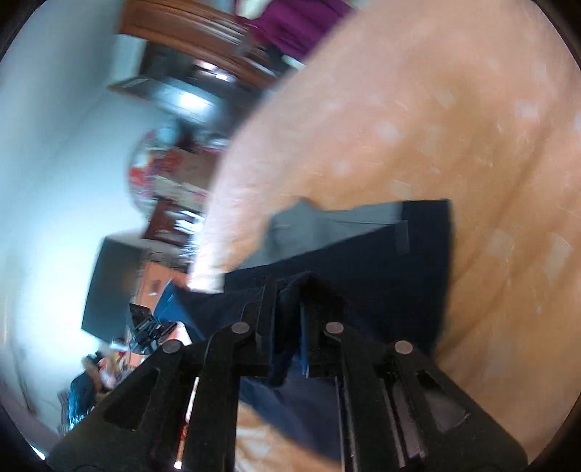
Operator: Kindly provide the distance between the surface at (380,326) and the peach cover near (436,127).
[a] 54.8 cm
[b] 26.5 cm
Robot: b
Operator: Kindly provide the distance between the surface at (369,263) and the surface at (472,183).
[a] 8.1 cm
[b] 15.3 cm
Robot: b
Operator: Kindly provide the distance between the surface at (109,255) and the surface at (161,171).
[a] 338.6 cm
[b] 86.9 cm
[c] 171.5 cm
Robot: b
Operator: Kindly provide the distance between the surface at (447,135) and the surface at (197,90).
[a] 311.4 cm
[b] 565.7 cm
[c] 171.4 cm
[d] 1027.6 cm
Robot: a
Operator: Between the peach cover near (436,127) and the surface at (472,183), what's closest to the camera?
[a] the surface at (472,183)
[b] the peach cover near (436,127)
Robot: a
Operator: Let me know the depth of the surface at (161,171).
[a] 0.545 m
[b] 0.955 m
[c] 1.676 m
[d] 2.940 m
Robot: c
